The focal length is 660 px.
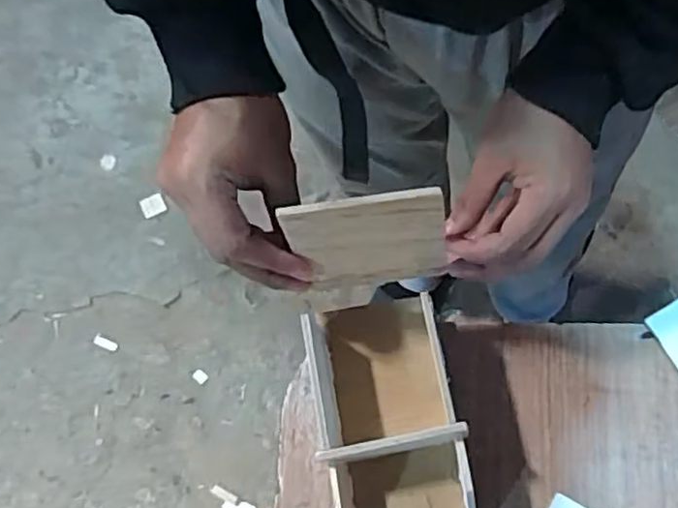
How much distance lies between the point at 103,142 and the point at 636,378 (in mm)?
1325

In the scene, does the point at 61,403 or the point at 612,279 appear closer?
the point at 612,279

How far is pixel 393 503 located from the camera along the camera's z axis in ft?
1.37

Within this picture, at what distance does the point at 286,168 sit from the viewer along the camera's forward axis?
0.43 m

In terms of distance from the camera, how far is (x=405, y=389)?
0.44m

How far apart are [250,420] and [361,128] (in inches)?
30.97

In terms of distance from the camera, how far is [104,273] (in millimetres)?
1422

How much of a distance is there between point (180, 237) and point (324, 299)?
12.41 inches

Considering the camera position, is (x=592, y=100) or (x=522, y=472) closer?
(x=592, y=100)

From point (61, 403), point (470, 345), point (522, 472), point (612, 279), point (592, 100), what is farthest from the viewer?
point (61, 403)

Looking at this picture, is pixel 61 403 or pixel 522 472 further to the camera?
pixel 61 403

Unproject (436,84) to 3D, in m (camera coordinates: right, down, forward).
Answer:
(0.081, -0.130, 0.536)

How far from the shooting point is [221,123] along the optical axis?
1.325 feet

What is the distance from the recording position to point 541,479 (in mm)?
418

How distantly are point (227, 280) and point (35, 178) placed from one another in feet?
1.53

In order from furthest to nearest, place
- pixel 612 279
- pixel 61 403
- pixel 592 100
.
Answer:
pixel 61 403 → pixel 612 279 → pixel 592 100

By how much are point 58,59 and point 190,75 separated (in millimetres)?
1351

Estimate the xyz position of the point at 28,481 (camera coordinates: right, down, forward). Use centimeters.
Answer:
(-55.8, 43.2, 131.2)

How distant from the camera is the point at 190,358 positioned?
134.4 cm

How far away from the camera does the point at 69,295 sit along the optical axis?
142.9 cm

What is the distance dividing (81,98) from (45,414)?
2.177 feet

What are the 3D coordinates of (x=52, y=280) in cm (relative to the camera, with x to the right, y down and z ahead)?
(-54.1, 6.8, 144.9)

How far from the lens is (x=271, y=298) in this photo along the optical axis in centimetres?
133.6
